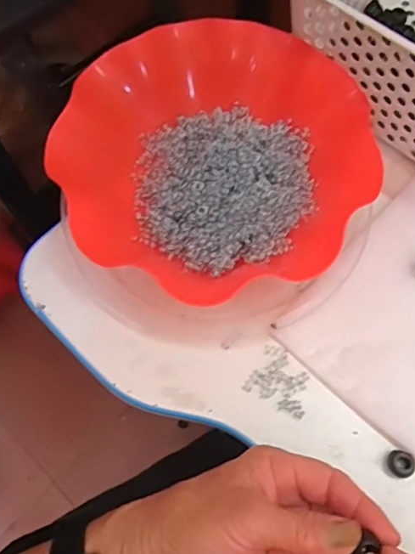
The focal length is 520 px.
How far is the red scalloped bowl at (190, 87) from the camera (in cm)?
39.4
